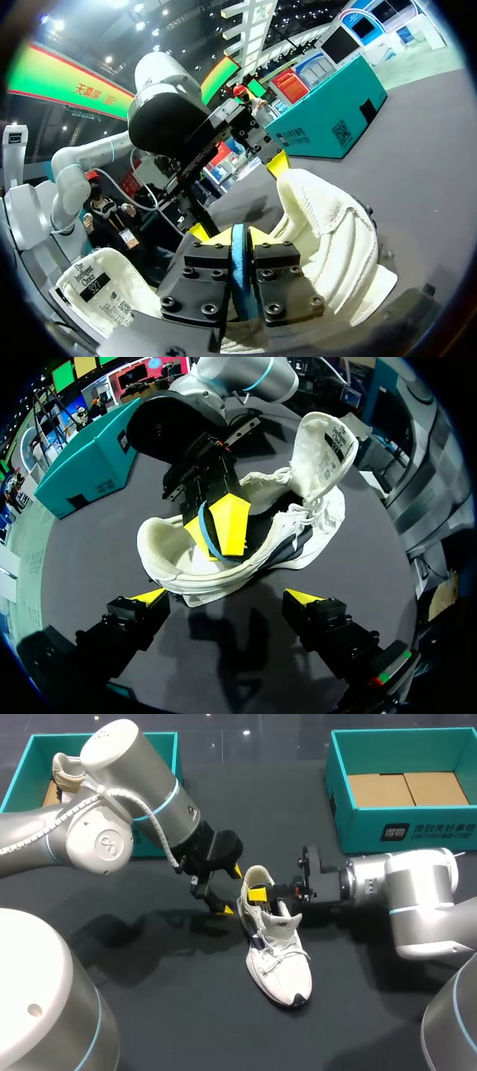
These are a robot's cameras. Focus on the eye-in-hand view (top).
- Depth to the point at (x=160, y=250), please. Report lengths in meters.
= 1.177
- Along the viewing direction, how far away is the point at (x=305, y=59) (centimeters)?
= 599.3
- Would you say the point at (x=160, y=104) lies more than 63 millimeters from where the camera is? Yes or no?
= Yes
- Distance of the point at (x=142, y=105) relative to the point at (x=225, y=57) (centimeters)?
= 836.8
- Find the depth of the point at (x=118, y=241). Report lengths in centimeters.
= 90.0
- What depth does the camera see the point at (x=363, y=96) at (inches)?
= 10.3
